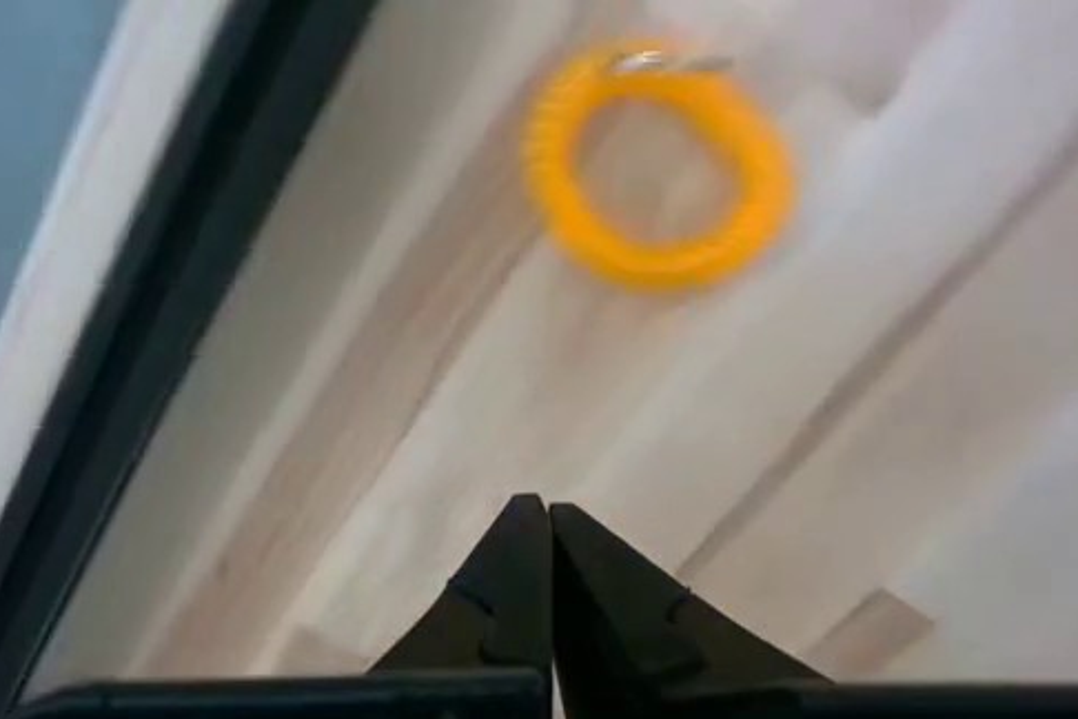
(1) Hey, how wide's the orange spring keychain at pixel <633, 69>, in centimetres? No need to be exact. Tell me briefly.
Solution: Close to 7 centimeters.
